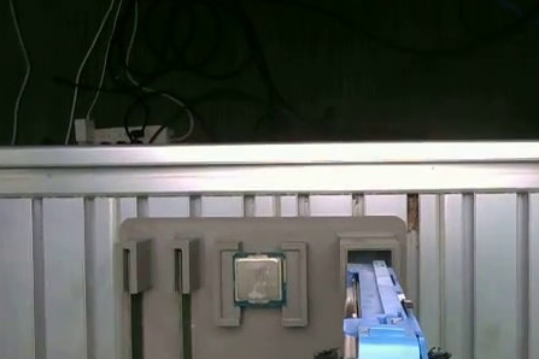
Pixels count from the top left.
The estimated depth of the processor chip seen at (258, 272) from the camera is 13.0 inches.
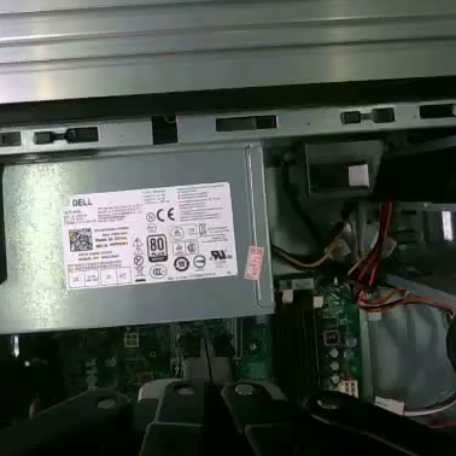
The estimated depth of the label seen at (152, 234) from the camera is 8.5 inches.
